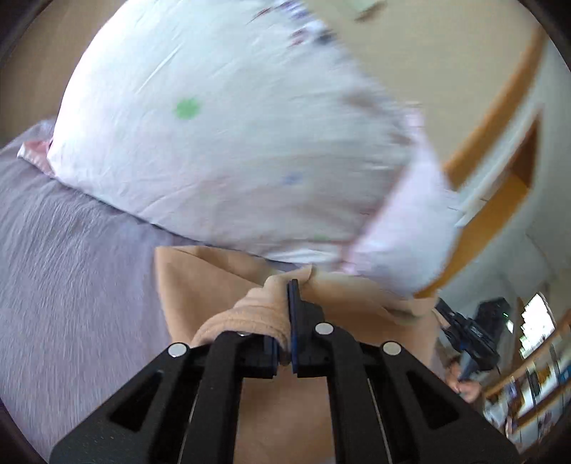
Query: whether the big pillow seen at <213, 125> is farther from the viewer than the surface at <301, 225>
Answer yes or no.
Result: no
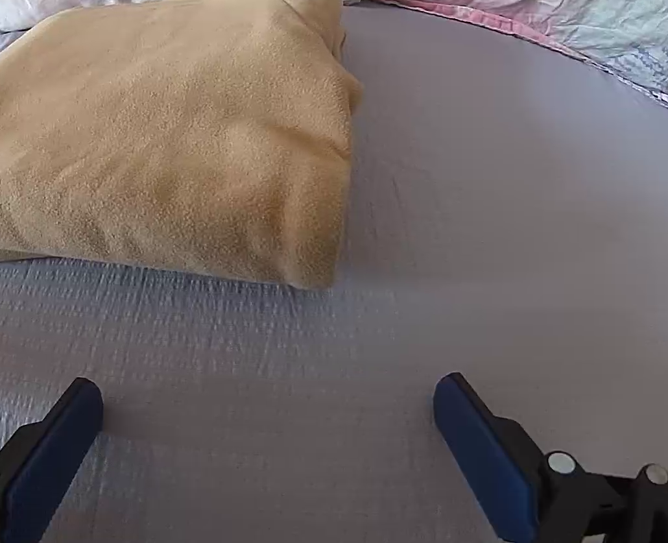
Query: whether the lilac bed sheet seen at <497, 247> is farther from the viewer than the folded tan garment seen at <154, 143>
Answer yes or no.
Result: yes
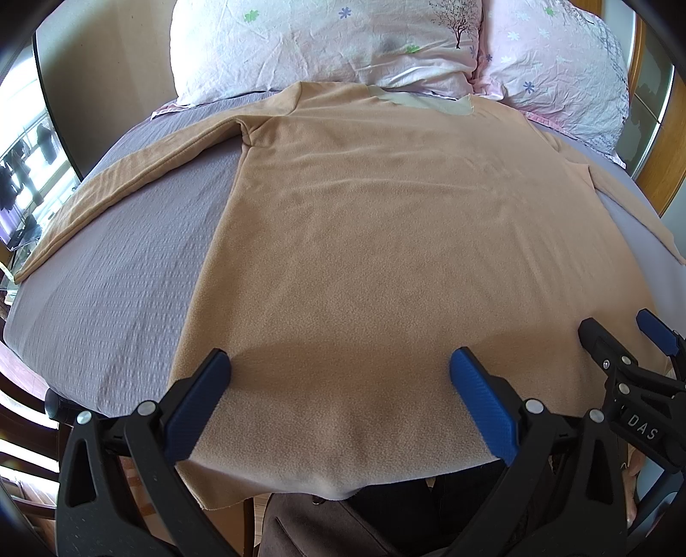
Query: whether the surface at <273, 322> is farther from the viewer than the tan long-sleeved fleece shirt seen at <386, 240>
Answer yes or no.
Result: no
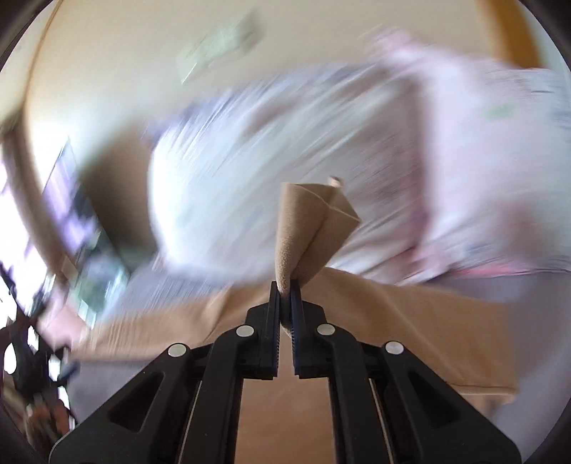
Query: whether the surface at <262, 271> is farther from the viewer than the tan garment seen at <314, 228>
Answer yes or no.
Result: yes
